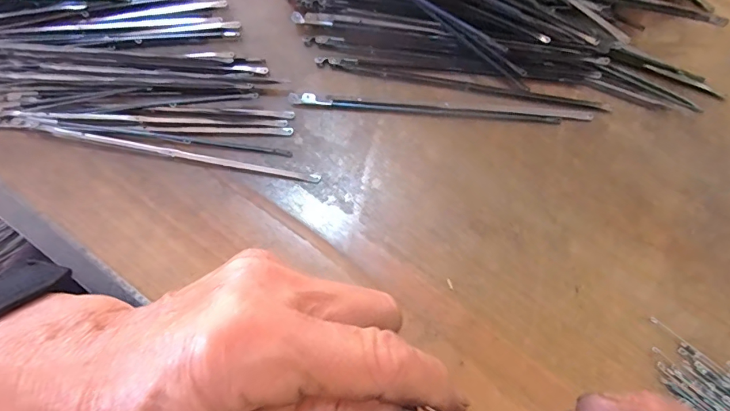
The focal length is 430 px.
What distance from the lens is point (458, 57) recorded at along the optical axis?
277 mm

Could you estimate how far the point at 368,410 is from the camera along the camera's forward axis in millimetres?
140

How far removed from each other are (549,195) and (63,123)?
302mm

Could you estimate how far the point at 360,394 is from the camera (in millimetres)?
122

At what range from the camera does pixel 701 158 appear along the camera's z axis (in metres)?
0.26

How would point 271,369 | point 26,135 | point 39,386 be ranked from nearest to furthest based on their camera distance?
point 271,369 < point 39,386 < point 26,135

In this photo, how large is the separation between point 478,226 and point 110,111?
0.24 metres

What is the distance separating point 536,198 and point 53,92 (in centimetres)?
31.2

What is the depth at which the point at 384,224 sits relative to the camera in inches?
10.02

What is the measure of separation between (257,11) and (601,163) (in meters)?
0.25

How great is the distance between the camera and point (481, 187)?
0.843ft

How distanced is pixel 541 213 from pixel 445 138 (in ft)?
0.24

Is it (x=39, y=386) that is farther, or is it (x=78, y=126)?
(x=78, y=126)

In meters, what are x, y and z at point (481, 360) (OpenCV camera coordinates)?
(0.064, 0.085, 0.235)

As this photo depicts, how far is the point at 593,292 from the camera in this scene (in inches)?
9.61

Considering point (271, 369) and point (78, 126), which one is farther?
point (78, 126)

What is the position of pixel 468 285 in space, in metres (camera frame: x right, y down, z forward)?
(0.060, 0.046, 0.246)

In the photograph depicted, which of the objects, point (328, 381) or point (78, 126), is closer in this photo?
point (328, 381)

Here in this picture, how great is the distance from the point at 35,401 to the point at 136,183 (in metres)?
0.16

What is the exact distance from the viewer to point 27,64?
280 mm

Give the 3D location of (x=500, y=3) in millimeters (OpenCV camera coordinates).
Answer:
(83, -123, 260)

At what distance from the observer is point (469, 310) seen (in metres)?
0.24

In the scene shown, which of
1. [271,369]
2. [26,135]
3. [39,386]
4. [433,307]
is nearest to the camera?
[271,369]
